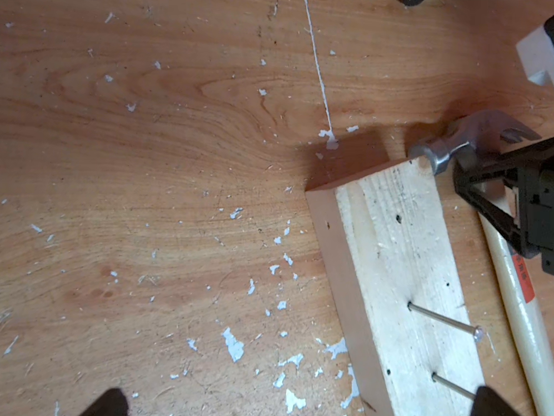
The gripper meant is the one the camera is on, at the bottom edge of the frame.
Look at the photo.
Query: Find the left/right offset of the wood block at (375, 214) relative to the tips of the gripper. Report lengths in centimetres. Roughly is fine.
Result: 5 right
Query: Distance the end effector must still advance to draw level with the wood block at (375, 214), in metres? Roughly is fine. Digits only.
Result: 0.14
